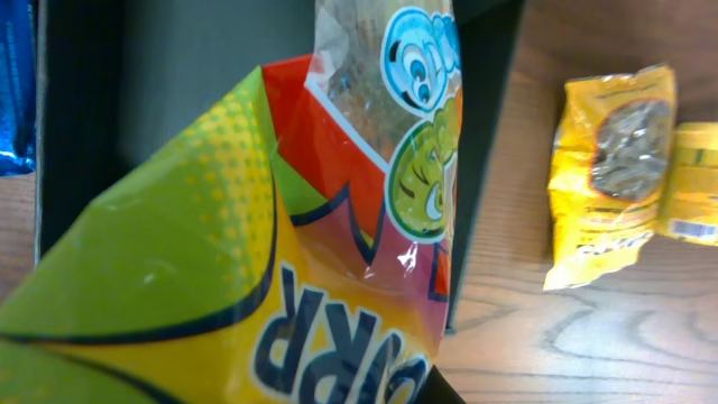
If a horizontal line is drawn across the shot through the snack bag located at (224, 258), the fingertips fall below it.
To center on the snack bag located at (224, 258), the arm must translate left.
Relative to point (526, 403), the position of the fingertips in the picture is higher.
